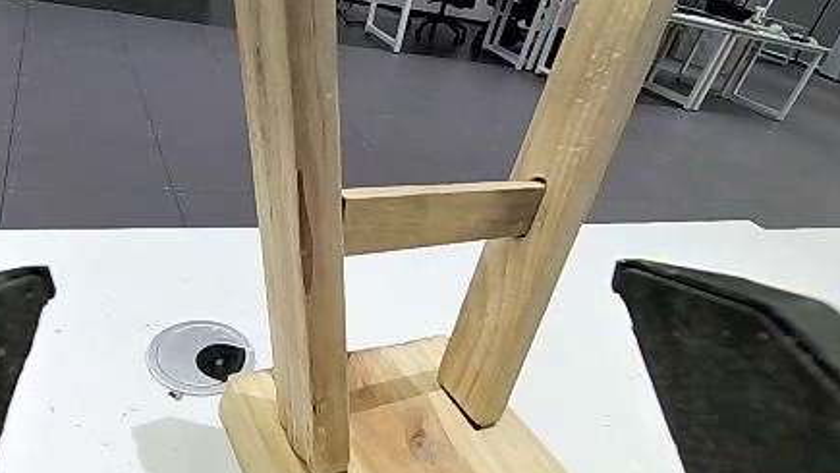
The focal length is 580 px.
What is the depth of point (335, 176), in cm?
19.2
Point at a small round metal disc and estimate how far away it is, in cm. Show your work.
Pixel: (188, 350)
Edges: (147, 361), (251, 355)
Size in pixels = sqrt((251 - 147)^2 + (361 - 355)^2) = 104 px
Actual size ≈ 5.5 cm
Distance from the camera = focal length * actual size / size in pixels = 580 * 5.5 / 104 = 30.7 cm
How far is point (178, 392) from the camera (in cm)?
29.9
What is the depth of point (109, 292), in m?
0.354
